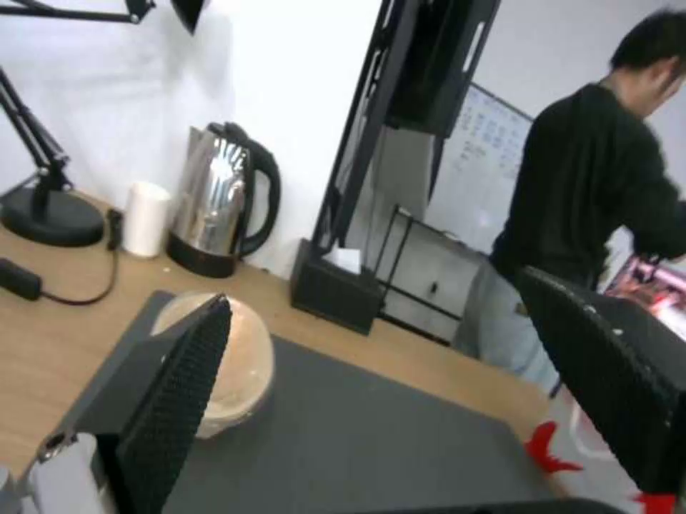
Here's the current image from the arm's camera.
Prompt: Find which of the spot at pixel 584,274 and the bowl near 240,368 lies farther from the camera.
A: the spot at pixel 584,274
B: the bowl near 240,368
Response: A

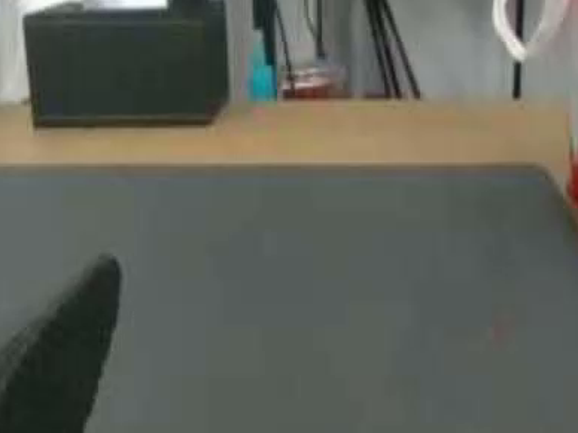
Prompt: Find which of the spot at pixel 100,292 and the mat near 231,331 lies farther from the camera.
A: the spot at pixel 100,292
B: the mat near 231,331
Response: B

